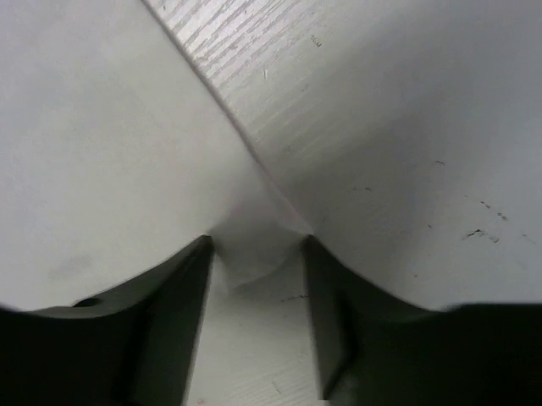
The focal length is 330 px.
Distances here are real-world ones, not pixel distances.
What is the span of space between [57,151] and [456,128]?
159mm

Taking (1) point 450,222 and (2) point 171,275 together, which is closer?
(2) point 171,275

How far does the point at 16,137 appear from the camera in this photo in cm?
13.7

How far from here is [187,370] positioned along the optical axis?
0.356ft

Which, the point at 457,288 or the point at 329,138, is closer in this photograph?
the point at 329,138

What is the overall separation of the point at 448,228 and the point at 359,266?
0.041 m

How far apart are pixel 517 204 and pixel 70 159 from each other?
0.185 m

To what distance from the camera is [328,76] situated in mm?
118

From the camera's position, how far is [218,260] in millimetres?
155

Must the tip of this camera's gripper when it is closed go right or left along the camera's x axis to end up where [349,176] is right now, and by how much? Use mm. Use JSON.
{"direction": "right", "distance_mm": 38}

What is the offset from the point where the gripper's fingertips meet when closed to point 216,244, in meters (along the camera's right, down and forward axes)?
(-0.019, 0.000, 0.001)

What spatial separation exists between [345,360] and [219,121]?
0.094m

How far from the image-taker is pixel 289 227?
144mm

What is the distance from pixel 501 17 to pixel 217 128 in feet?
0.337

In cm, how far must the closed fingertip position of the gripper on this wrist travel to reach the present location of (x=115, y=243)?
6.7

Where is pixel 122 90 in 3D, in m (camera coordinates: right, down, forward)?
(-0.057, -0.045, 0.125)

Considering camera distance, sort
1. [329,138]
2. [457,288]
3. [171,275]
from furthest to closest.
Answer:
1. [457,288]
2. [329,138]
3. [171,275]

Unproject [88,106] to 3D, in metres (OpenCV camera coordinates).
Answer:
(-0.072, -0.040, 0.129)

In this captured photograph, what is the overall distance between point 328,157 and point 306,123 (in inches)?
0.63

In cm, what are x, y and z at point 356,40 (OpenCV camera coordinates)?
(2.9, -5.7, 11.2)

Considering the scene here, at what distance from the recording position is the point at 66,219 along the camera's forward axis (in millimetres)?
152

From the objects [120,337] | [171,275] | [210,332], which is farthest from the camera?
[210,332]

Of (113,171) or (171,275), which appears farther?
(113,171)

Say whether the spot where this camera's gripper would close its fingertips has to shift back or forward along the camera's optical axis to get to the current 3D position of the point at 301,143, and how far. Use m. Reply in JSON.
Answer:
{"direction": "back", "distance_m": 0.021}

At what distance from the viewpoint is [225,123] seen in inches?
5.02

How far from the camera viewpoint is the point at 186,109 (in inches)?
4.97

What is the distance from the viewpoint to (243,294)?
16.2cm
